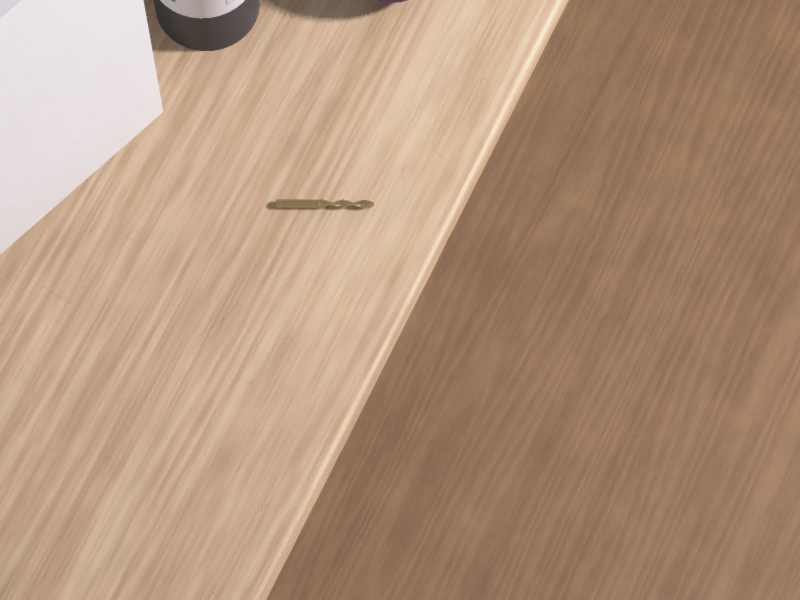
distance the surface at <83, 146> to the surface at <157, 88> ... 5 cm
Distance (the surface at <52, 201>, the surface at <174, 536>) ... 20 cm
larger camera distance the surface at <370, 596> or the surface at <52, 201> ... the surface at <370, 596>
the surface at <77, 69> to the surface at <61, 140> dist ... 6 cm
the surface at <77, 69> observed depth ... 119 cm
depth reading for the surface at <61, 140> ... 124 cm
